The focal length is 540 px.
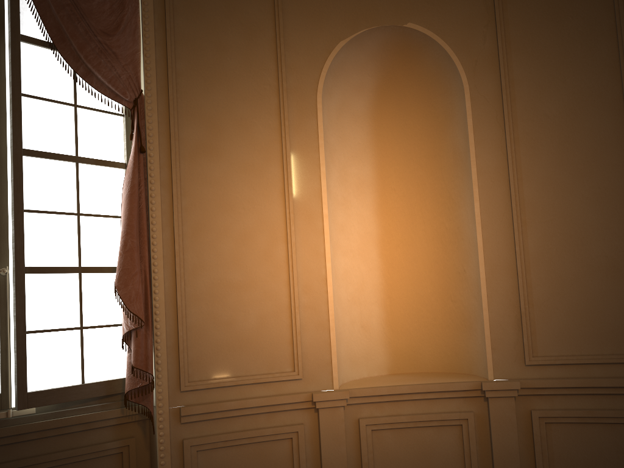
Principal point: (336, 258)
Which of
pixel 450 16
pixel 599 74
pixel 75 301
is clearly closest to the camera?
pixel 75 301

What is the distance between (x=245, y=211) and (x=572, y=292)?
6.51ft

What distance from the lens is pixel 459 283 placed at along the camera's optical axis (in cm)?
356

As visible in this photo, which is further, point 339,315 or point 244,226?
point 339,315

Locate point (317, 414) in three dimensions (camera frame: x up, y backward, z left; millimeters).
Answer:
(-924, -3220, 114)

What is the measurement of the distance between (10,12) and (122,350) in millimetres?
1907

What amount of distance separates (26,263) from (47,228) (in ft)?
0.70

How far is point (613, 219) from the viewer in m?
3.11

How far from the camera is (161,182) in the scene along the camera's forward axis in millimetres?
3081

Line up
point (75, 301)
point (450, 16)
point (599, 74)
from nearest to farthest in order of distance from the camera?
point (75, 301) < point (599, 74) < point (450, 16)

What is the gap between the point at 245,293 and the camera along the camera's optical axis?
3.18 m

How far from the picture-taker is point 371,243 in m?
3.76

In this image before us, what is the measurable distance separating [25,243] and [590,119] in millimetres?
3219

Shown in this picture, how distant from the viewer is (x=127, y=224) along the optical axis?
2902 millimetres

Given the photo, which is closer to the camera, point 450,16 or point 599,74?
point 599,74

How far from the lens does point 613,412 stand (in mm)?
3041

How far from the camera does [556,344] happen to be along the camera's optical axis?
125 inches

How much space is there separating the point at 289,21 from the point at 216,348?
2.07 meters

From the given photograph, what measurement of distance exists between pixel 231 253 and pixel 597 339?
2182 millimetres

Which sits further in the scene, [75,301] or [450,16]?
[450,16]

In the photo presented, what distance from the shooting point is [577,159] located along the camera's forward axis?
3193 mm

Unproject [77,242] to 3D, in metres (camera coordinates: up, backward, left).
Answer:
(0.09, -2.99, 1.44)

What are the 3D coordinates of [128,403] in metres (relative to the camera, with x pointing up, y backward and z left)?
(-0.80, -2.99, 1.15)
